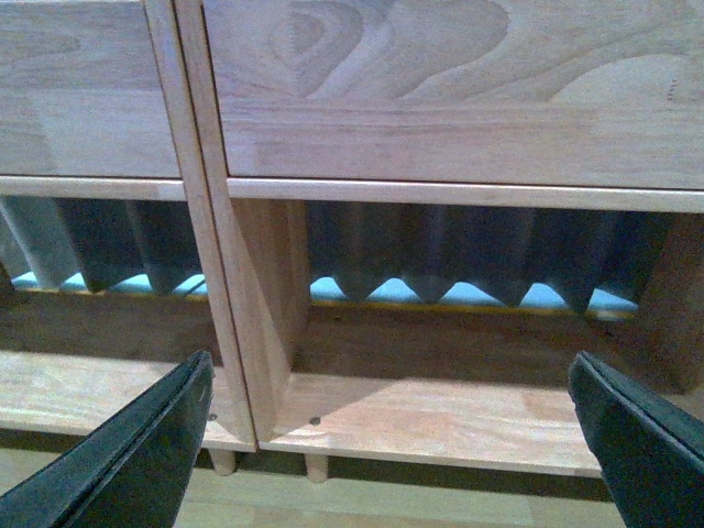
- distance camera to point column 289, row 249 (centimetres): 64.1
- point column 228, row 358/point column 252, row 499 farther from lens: point column 252, row 499
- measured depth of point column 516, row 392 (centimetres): 65.5
